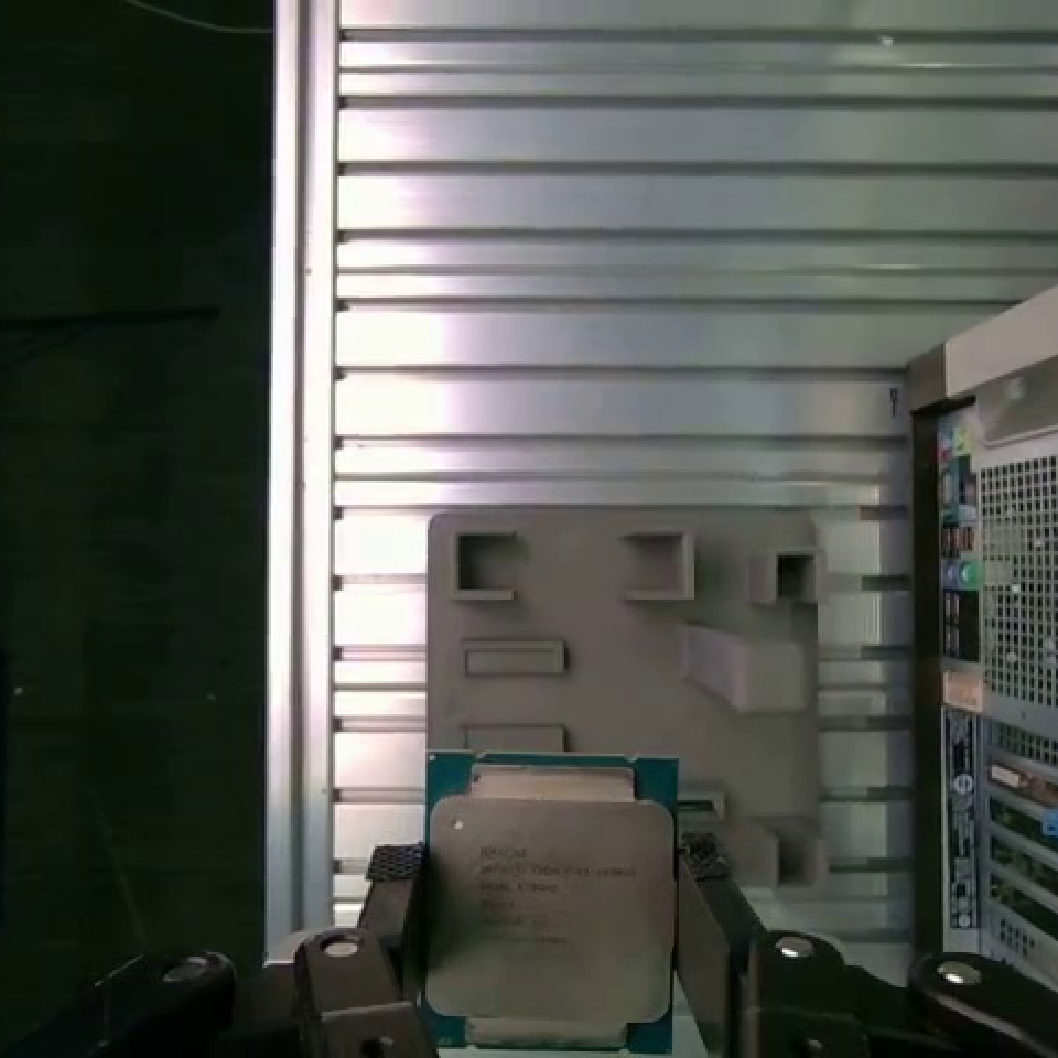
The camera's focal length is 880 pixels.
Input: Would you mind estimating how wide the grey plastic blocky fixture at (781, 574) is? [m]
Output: Approx. 0.040 m.
